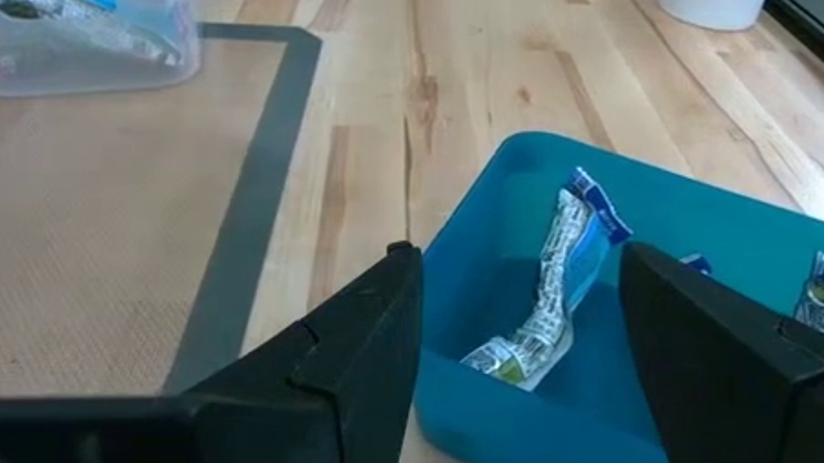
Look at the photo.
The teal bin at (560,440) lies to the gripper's right.
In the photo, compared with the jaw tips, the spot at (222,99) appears higher.
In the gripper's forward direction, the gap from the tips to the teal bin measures 4.1 cm.
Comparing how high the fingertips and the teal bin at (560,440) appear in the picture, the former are higher.
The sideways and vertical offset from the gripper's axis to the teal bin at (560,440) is 1.4 cm to the right and 7.9 cm down.
